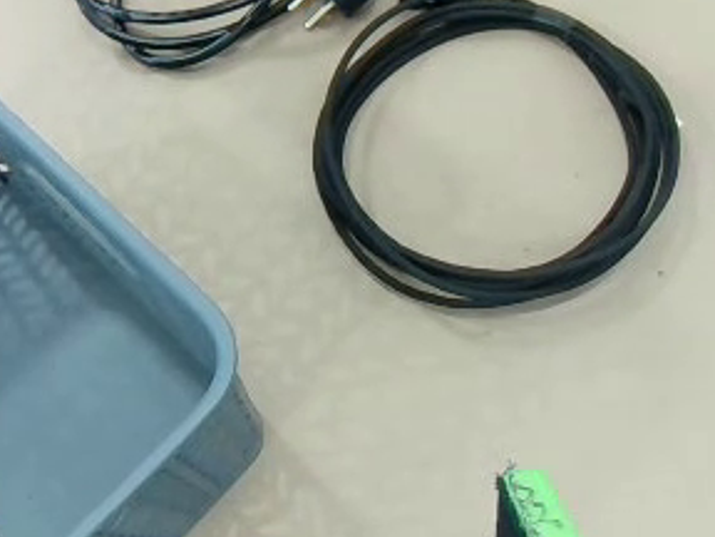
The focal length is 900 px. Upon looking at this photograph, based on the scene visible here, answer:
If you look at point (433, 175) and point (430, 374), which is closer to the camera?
point (430, 374)

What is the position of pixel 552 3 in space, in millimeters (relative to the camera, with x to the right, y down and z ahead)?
(106, -139, 457)

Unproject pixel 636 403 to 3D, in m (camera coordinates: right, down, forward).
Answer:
(0.125, 0.060, 0.385)

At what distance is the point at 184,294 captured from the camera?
277 mm

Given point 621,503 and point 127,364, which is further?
point 127,364

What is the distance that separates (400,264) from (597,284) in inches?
3.62

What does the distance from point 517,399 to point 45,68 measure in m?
0.305

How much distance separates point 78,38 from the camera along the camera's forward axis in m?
0.473

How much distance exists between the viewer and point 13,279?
426mm

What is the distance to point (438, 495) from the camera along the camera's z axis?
14.92 inches

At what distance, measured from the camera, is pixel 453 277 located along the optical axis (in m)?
0.393

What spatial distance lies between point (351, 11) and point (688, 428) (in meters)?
0.260

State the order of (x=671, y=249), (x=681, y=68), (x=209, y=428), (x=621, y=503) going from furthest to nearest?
(x=681, y=68)
(x=671, y=249)
(x=621, y=503)
(x=209, y=428)

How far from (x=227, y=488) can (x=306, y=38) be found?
0.763 feet

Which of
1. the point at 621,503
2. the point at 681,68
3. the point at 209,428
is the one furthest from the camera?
the point at 681,68

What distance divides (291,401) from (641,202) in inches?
7.22

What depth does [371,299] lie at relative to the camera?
1.347 feet

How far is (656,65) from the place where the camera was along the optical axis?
440mm

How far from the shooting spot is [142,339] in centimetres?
41.2

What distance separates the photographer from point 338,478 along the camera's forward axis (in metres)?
0.385

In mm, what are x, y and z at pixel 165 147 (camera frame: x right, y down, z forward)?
(-97, -61, 445)

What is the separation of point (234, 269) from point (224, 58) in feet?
0.390

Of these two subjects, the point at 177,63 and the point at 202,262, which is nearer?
the point at 202,262
